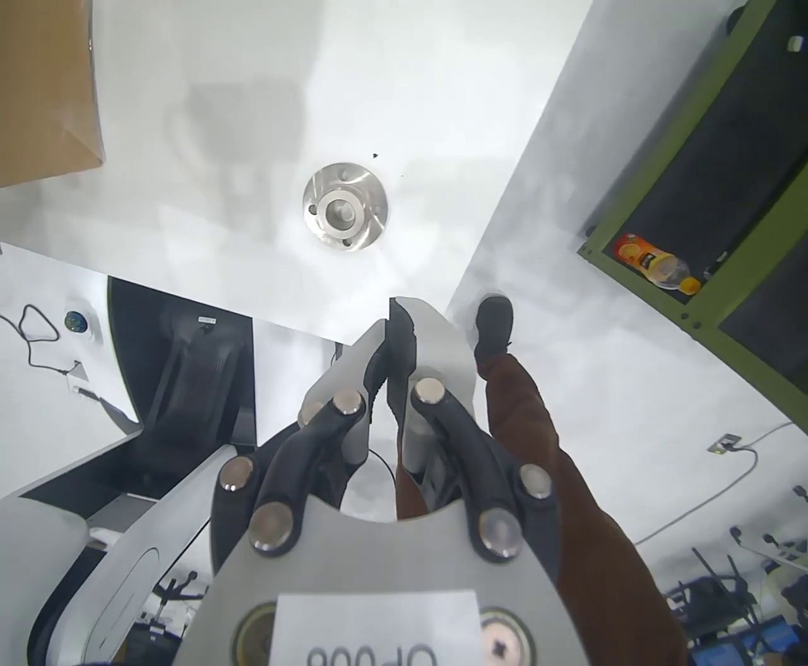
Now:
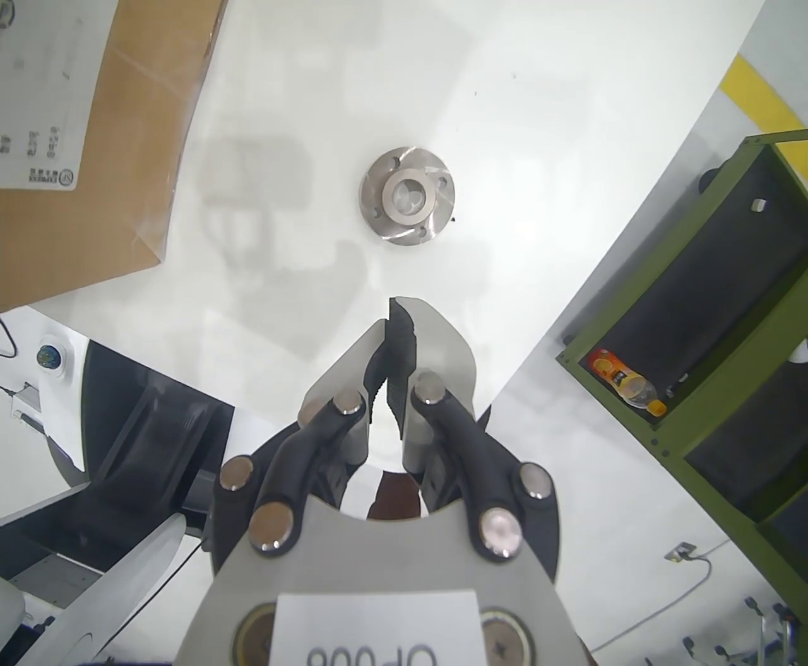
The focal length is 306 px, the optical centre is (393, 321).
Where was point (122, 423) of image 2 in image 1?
[160, 374]
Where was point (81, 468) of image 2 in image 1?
[134, 419]
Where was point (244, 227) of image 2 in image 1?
[165, 98]
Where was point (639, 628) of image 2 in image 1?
[684, 519]
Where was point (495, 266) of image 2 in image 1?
[443, 78]
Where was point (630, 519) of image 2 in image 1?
[669, 415]
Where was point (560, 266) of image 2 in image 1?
[522, 63]
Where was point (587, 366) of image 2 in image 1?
[612, 254]
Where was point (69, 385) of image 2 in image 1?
[102, 344]
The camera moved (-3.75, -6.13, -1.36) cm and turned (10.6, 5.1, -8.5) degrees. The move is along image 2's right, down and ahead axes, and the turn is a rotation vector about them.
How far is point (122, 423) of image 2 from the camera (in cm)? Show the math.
In image 1: (160, 374)
Lens distortion: too large to triangulate
Depth by eye: about 62.8 cm
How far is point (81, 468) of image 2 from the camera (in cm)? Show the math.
In image 1: (134, 419)
Lens distortion: too large to triangulate
Depth by eye: about 64.2 cm
